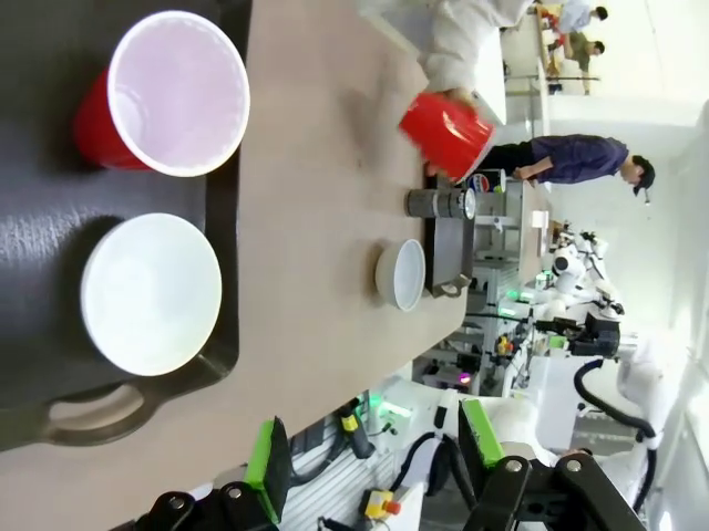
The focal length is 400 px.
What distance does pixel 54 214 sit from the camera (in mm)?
224

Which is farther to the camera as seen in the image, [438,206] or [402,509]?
[402,509]

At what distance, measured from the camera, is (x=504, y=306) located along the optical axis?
2357 millimetres

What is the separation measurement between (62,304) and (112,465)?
144mm

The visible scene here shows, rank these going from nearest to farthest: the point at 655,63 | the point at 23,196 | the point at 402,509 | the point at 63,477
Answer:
1. the point at 23,196
2. the point at 63,477
3. the point at 402,509
4. the point at 655,63

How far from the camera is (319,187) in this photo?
0.487 m

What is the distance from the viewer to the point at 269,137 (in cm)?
40.4

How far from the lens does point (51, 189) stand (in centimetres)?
21.9

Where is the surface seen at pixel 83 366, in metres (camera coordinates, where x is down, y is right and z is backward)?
(0.072, -0.205, -0.250)

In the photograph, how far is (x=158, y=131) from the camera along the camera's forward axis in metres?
0.265

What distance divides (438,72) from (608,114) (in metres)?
3.781

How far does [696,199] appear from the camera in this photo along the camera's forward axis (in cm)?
290.9

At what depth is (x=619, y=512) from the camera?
2.68 inches

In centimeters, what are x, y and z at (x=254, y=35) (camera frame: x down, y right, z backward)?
(-24.8, -10.5, -36.4)

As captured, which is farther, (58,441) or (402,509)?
(402,509)

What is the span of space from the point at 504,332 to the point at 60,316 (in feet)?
8.060

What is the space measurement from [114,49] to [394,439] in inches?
39.52

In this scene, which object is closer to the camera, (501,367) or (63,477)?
(63,477)

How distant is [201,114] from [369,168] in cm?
36.9

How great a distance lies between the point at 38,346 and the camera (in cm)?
21.7

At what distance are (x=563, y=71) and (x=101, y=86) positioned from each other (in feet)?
14.457

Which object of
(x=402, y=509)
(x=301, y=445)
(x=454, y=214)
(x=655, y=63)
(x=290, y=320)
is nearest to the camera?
(x=290, y=320)

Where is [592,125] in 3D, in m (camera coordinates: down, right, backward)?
(-1.458, 2.371, -3.339)
